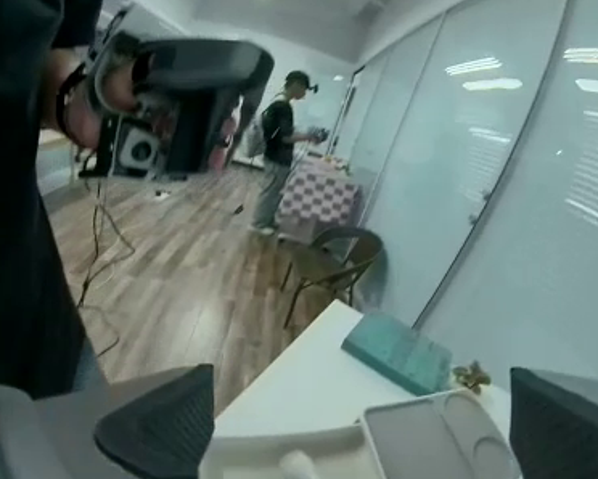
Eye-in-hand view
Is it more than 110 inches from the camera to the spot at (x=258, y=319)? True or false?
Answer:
False
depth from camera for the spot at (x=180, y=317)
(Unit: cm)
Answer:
145.4
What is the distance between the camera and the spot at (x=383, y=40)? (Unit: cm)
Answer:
249.9
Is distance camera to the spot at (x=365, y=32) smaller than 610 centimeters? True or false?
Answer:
True
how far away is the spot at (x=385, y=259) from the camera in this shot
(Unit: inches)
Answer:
57.8
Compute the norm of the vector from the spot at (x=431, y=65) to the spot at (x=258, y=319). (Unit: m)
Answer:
2.101
